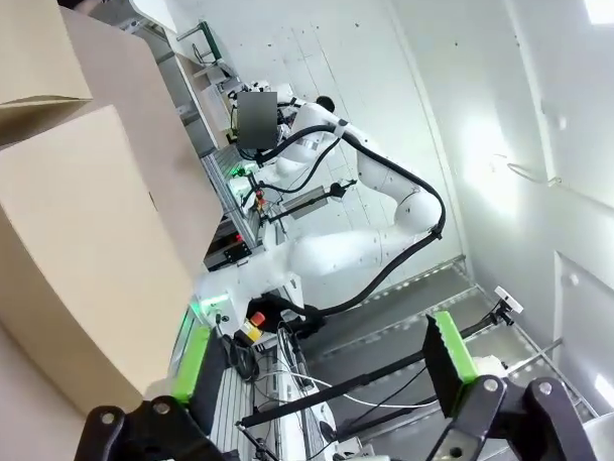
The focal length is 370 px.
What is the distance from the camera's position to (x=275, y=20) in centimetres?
309.8

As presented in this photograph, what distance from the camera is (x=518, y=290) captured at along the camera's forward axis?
315.2 cm

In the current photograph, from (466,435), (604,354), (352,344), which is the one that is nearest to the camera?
(466,435)

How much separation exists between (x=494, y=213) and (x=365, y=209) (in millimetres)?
1349

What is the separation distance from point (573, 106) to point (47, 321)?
252.7 cm

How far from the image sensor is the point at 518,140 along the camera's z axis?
2.425 m

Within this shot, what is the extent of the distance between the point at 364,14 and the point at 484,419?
3792mm

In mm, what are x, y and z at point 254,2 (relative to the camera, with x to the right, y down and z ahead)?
(-499, -2193, 3019)

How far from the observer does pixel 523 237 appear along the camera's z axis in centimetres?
282.5

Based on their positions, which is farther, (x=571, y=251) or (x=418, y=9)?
(x=418, y=9)

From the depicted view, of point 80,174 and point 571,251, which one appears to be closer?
point 80,174

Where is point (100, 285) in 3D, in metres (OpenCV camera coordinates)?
(-0.174, 0.046, 0.271)

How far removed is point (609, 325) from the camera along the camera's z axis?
1966 millimetres

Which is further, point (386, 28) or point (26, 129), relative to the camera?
point (386, 28)

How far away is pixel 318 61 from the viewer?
3254 millimetres

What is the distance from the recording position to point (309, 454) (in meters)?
0.938

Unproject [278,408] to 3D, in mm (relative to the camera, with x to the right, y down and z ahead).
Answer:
(-56, 353, 667)

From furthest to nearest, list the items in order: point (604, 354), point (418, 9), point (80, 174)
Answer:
point (418, 9)
point (604, 354)
point (80, 174)

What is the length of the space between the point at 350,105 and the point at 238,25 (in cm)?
134.7

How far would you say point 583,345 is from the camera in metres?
2.330

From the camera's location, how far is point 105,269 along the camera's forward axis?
28.6 cm

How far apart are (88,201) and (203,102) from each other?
68.04 inches

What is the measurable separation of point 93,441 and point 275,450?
34.88 inches
